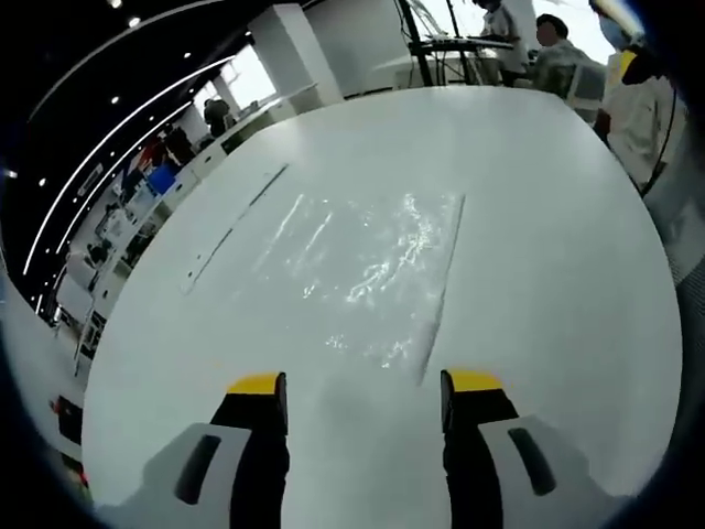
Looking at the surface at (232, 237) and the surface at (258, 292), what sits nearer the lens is the surface at (258, 292).
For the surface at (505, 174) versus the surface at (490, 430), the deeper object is the surface at (505, 174).
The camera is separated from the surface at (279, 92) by 131.1 in.
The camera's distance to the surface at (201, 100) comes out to 146.3 in.
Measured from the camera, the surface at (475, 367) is 4.6 in away.
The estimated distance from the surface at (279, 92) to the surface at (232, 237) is 181.5 in.
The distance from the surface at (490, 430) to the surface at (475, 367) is 2.8 in.
